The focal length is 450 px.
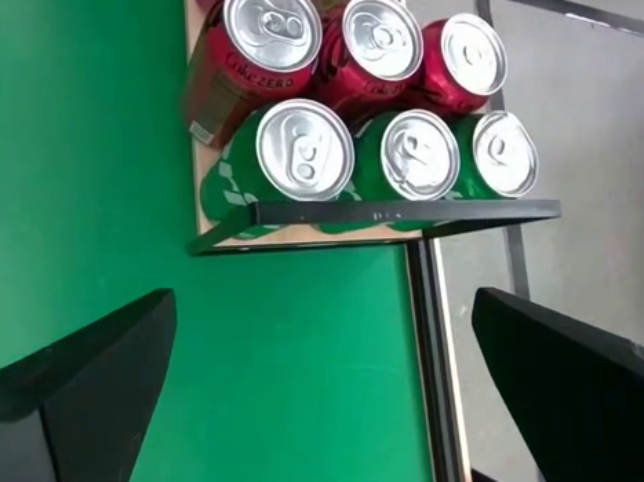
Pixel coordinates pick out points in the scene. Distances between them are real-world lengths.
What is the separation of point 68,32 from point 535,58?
6.381 ft

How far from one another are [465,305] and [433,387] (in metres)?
1.180

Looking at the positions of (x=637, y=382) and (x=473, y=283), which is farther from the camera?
(x=473, y=283)

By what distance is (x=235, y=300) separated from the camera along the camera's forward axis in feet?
1.215

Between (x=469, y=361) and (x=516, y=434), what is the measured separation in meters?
0.319

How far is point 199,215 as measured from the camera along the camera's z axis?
0.323 meters

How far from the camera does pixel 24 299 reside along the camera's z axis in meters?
0.303

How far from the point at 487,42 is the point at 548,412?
26.9 centimetres

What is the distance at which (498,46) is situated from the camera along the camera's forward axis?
296mm

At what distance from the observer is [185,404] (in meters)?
0.345

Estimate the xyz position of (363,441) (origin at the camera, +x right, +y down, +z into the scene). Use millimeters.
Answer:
(37, 180, 408)

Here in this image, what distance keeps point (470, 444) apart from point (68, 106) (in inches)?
61.04

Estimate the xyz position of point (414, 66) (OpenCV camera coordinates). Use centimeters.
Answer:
(5.4, -10.2, 26.5)

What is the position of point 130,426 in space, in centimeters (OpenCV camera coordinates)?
(-3.5, 3.4, 8.1)

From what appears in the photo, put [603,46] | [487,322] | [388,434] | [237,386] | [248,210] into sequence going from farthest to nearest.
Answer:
[603,46] → [388,434] → [237,386] → [248,210] → [487,322]

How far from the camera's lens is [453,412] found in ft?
1.440

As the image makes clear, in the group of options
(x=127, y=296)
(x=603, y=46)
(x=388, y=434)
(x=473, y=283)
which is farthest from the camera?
(x=603, y=46)

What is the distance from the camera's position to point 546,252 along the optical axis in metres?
1.747

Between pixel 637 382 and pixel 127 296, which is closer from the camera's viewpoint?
pixel 637 382

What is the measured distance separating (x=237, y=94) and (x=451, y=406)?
353 millimetres

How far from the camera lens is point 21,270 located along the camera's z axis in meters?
0.304

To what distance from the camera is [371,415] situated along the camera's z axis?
16.30 inches

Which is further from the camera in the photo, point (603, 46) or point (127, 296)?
point (603, 46)
